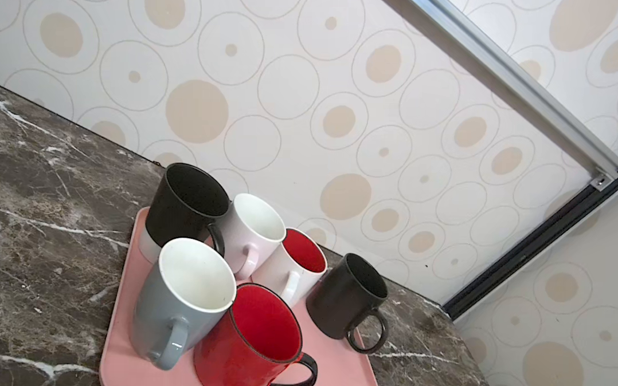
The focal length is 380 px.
Operator: Okay, the spot at x=54, y=26 versus the spot at x=187, y=248: which one's closer to the camera? Reply in plain English.
Robot: Comparing the spot at x=54, y=26 with the spot at x=187, y=248, the nearer to the camera is the spot at x=187, y=248.
Operator: Depth to the spot at x=505, y=362, please. Reply in plain English.
Robot: The camera sees the spot at x=505, y=362 at a depth of 89.4 centimetres.
Operator: The spot at x=570, y=220 — depth? Reply in plain English.
Robot: Along the camera's viewing axis, the spot at x=570, y=220 is 89.0 centimetres out.
Operator: The spot at x=127, y=140 — depth? Reply in plain English.
Robot: The spot at x=127, y=140 is at a depth of 62.3 centimetres.
Operator: Is the spot at x=72, y=291 nearer the camera than the spot at x=414, y=237 is?
Robot: Yes
